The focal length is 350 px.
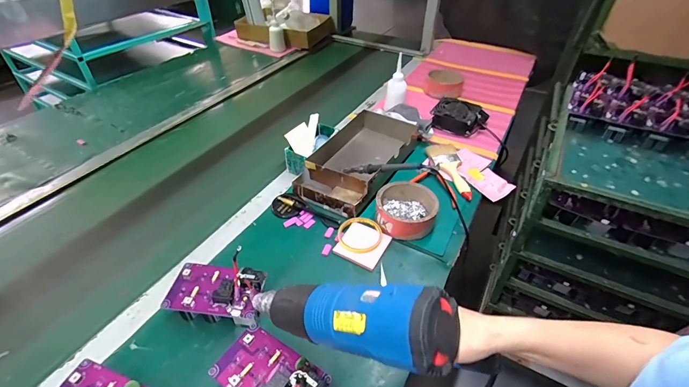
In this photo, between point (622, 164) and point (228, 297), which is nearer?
point (228, 297)

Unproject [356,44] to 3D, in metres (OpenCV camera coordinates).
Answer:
(0.052, -0.641, 1.511)

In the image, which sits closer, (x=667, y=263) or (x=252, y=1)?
(x=667, y=263)

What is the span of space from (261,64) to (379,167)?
3.290 feet

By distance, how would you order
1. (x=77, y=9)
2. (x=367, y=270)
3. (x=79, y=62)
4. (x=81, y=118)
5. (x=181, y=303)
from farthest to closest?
1. (x=79, y=62)
2. (x=81, y=118)
3. (x=367, y=270)
4. (x=181, y=303)
5. (x=77, y=9)

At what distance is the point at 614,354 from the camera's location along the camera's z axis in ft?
1.10

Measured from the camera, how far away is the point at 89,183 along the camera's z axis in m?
0.77

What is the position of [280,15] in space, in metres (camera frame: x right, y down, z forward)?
(-0.246, -0.682, 1.345)

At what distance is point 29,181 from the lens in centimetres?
80.9

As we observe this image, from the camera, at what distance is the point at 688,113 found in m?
0.88

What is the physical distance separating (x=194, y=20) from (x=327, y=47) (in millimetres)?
561

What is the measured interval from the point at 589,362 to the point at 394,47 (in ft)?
4.41

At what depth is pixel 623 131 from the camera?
2.738ft

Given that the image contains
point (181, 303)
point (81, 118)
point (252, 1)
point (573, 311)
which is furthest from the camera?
point (252, 1)

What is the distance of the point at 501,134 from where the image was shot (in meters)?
0.94

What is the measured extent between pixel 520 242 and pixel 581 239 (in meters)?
0.12

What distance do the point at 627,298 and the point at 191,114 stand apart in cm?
125.3

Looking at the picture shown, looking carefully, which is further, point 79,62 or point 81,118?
point 79,62

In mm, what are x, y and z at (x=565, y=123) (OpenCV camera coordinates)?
(565, -181, 898)

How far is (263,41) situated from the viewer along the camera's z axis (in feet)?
4.70

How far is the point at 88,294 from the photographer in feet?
2.06

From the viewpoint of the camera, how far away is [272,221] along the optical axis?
0.72m

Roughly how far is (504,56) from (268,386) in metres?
1.42
